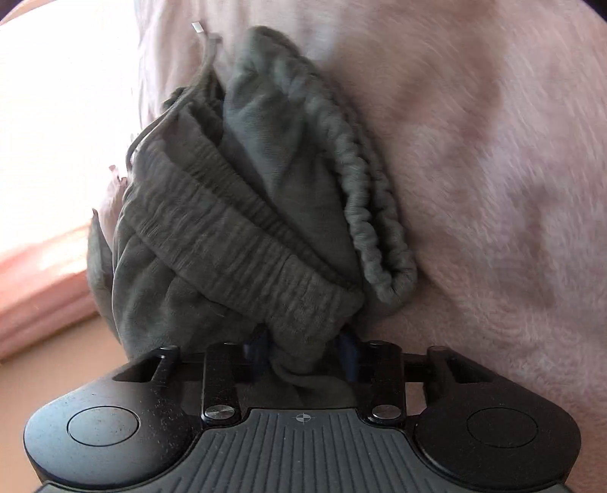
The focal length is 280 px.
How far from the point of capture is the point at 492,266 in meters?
0.090

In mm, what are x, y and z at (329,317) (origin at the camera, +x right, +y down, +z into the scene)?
(12, 26, 128)

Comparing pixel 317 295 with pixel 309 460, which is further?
pixel 317 295

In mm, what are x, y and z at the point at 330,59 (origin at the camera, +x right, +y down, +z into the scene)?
(13, -97, 110)

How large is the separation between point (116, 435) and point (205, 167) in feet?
0.415

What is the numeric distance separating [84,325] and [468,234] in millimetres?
2267

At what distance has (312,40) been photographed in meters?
0.110

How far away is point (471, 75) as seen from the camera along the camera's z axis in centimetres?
6.6

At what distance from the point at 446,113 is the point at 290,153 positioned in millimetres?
70

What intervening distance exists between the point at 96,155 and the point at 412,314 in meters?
1.780

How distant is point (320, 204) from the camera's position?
0.126 meters

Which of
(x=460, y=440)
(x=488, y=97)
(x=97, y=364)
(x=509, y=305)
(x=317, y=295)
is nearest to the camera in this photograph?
(x=460, y=440)

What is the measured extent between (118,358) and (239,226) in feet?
5.750

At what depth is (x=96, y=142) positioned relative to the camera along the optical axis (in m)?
1.184

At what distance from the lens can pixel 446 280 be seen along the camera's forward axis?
0.358ft

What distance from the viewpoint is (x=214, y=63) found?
172mm

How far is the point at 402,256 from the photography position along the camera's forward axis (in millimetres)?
106

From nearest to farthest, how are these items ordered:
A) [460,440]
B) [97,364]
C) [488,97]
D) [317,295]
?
1. [460,440]
2. [488,97]
3. [317,295]
4. [97,364]

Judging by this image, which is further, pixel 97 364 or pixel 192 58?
pixel 97 364

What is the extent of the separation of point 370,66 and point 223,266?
113mm

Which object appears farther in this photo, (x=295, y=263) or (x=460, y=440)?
(x=295, y=263)

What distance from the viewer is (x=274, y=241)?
0.434 ft

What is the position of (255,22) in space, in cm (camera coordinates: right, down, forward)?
(-3.2, -15.8, 13.5)
